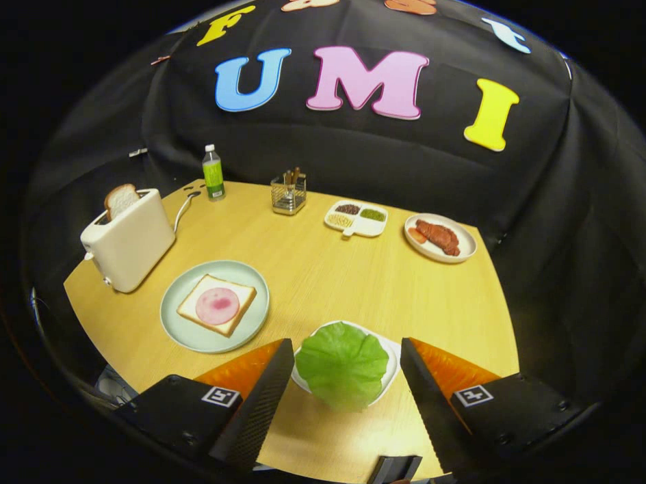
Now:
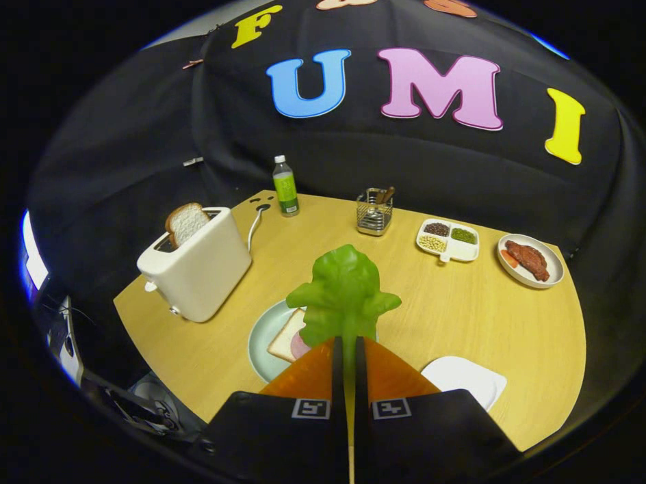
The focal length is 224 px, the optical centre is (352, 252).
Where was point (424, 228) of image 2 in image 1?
[335, 208]
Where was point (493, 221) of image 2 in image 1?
[410, 204]
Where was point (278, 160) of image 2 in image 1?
[208, 149]
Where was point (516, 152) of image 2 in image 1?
[434, 139]
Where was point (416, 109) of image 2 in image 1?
[338, 102]
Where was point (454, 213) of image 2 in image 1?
[371, 197]
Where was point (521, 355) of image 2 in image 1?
[427, 324]
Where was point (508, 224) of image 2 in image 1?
[426, 207]
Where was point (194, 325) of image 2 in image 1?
[122, 296]
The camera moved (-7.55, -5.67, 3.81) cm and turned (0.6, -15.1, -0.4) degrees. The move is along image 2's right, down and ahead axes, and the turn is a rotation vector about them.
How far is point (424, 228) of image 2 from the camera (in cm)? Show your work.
Same point in image 1: (335, 208)
Lens distortion: too large to triangulate
Depth ≈ 55.3 cm
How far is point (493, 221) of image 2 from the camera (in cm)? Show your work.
Same point in image 1: (410, 204)
Lens distortion: too large to triangulate
Depth ≈ 62.0 cm
